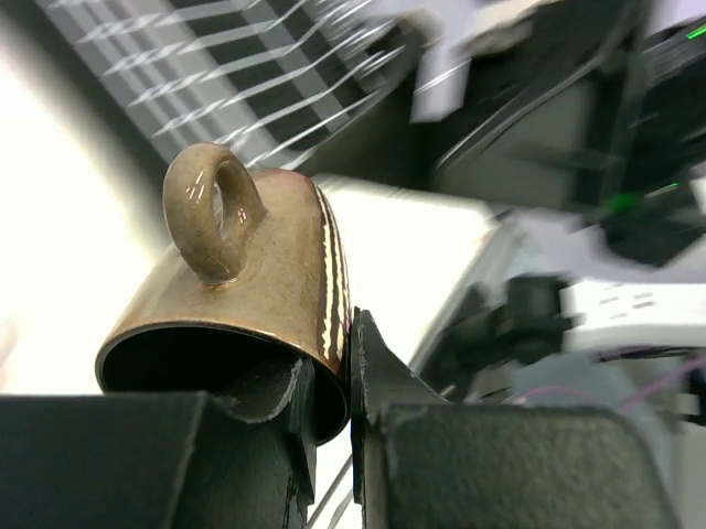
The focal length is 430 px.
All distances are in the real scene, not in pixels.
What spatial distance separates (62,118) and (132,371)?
32.8 cm

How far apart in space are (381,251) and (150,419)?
1.643ft

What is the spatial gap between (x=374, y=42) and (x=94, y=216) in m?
0.40

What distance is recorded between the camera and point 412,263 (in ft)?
1.83

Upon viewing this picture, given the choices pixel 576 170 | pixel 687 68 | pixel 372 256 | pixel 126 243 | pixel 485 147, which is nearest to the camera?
pixel 485 147

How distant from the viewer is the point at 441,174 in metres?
0.14

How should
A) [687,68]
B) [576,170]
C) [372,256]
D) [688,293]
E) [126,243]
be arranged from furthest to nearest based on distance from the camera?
[372,256] > [688,293] > [126,243] > [687,68] > [576,170]

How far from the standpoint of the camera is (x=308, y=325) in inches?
4.01

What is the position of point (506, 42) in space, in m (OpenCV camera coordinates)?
(0.076, -0.116, 0.220)

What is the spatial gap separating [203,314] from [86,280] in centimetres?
28.5

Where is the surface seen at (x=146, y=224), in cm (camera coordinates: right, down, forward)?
(-18.1, -3.7, 36.2)

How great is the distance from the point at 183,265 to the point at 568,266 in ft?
2.50

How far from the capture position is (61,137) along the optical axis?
34.4 cm

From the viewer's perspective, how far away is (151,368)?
0.416ft

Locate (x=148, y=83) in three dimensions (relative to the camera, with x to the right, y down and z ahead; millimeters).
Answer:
(-177, -154, 356)

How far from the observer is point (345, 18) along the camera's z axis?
55.5 centimetres

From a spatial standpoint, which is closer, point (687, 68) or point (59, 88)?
point (687, 68)

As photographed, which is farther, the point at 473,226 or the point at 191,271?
the point at 473,226

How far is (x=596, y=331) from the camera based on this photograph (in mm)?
413

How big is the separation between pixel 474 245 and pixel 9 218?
0.56m

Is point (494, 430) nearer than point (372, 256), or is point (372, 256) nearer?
point (494, 430)

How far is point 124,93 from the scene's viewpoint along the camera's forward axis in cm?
34.2

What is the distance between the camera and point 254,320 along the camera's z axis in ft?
0.31
